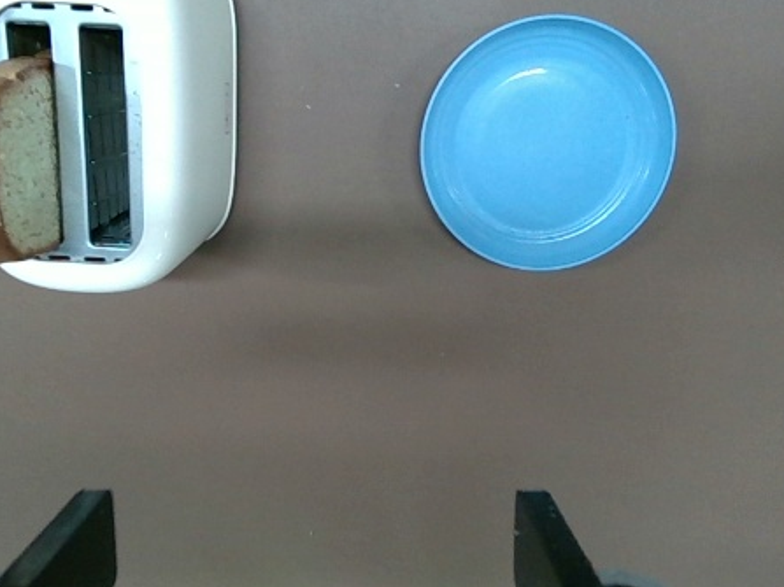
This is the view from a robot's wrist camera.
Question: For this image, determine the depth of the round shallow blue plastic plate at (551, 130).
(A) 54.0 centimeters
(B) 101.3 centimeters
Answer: (A)

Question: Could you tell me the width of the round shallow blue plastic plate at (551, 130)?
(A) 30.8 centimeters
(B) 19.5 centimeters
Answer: (B)

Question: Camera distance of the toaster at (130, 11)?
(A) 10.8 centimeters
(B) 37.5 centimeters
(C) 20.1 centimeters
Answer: (B)

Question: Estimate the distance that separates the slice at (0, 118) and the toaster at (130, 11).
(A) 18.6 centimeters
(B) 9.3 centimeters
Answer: (B)

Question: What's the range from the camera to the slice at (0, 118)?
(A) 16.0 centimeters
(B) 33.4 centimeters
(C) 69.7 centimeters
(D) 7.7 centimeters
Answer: (B)

